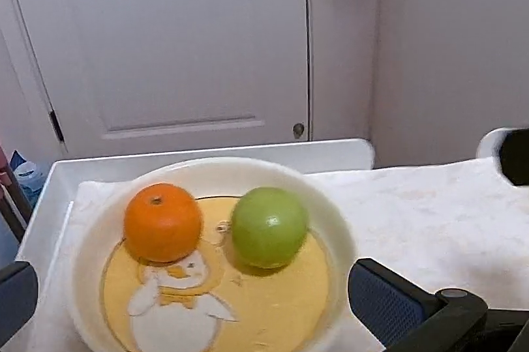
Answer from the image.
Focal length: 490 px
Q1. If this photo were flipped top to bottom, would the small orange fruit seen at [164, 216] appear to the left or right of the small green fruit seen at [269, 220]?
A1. Left.

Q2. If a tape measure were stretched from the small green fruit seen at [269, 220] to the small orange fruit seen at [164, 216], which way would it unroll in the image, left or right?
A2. Left.

